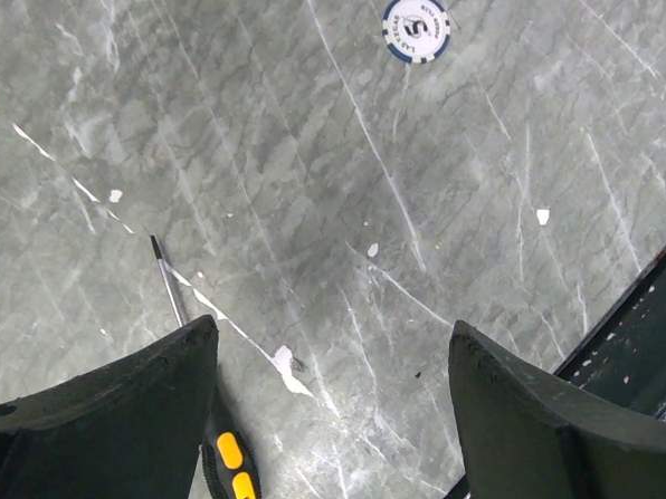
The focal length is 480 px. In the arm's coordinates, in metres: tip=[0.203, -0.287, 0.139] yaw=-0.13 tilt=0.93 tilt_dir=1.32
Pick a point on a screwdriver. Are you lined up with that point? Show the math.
Screwdriver: at (230, 471)
Where the gripper would land, going straight down: (307, 309)
Gap right in the picture ≈ -0.040 m
Gap up in the picture ≈ -0.082 m
Picture right, in the arm's axes = (cos(yaw), sin(yaw)) = (cos(-0.13), sin(-0.13)) = (0.992, -0.130)
Picture up, in the arm's axes = (-sin(yaw), cos(yaw)) = (0.130, 0.992)
Move = gap right × picture right + gap up × picture up = -0.040 × (0.992, -0.130) + (-0.082) × (0.130, 0.992) = (-0.050, -0.076) m
Goal = tip + move = (0.203, -0.287) + (-0.050, -0.076) = (0.153, -0.363) m
Distance to move = √((-0.050)² + (-0.076)²) = 0.091 m
Lined up (within 0.02 m)? 0.091 ≥ 0.02, so no
